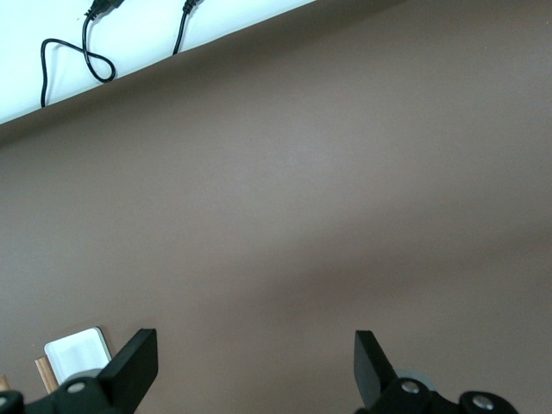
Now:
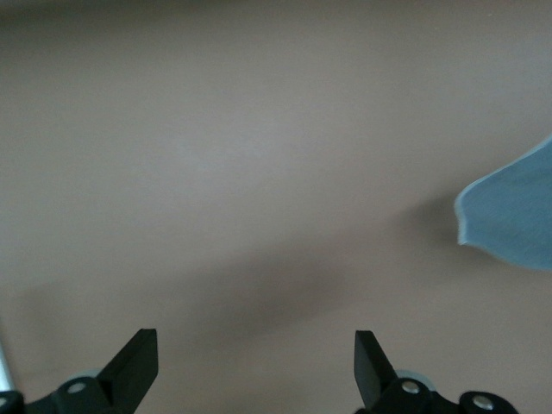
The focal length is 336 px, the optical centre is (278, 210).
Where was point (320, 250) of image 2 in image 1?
[378, 280]
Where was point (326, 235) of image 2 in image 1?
[383, 265]
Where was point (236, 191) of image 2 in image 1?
[294, 230]
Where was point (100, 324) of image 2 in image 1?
[186, 353]
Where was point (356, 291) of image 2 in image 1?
[417, 317]
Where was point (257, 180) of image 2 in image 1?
[313, 219]
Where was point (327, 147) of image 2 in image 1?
[377, 181]
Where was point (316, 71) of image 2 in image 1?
[361, 109]
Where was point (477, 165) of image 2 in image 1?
[540, 183]
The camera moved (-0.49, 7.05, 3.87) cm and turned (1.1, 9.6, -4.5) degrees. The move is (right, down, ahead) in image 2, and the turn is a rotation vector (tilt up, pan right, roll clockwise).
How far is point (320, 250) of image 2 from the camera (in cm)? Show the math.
Match in image 1: (378, 280)
Lens distortion: small
Without the rotation = (378, 280) rotated by (-1.1, -9.6, 4.5) degrees = (314, 290)
Parallax in y = 290 − 250 = 40 px
Pixels from centre = 290 − 210 = 80 px
Depth = (focal length × move down − pixels from centre × move ahead) ÷ parallax = (336 × 7.05 − 80 × 3.87) ÷ 40 = (2368.8 − 309.6) ÷ 40 = 2059.2 ÷ 40 = 51.5 cm
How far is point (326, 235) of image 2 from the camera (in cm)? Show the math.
Match in image 1: (383, 265)
Lens distortion: small
Without the rotation = (383, 265) rotated by (-1.1, -9.6, 4.5) degrees = (319, 275)
Parallax in y = 275 − 235 = 40 px
Pixels from centre = 275 − 210 = 65 px
Depth = (focal length × move down − pixels from centre × move ahead) ÷ parallax = (336 × 7.05 − 65 × 3.87) ÷ 40 = (2368.8 − 251.55) ÷ 40 = 2117.25 ÷ 40 = 52.9 cm
